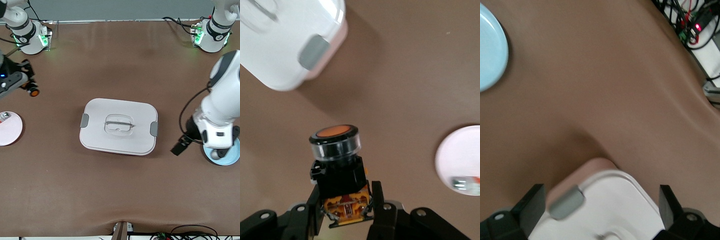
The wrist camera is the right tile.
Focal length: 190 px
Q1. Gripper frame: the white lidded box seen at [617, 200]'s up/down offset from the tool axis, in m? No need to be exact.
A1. 0.10 metres down.

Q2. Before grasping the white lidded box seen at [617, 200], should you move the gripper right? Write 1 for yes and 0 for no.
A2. 1

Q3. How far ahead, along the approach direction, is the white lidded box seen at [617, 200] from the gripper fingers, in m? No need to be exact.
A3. 0.18 metres.

